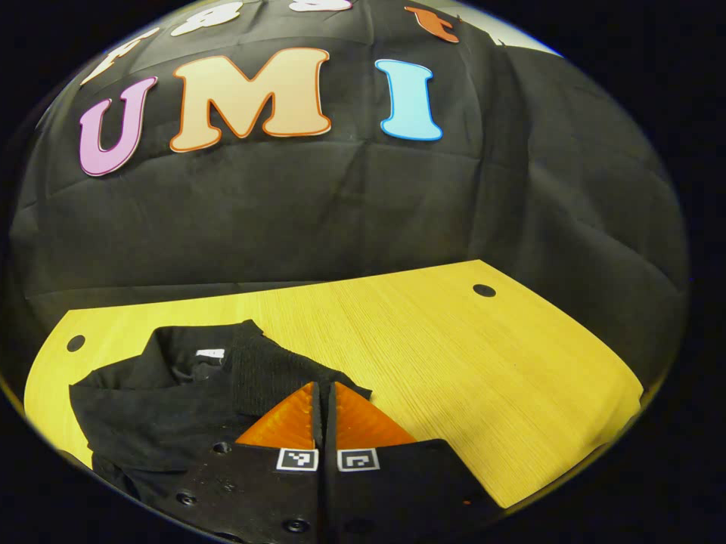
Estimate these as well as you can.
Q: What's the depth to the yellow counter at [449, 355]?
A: 0.298 metres
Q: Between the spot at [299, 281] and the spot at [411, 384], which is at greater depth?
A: The spot at [299, 281]
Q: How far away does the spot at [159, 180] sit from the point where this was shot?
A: 0.346 metres
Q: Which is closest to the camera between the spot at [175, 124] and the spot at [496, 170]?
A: The spot at [175, 124]
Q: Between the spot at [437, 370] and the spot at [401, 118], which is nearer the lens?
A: The spot at [437, 370]
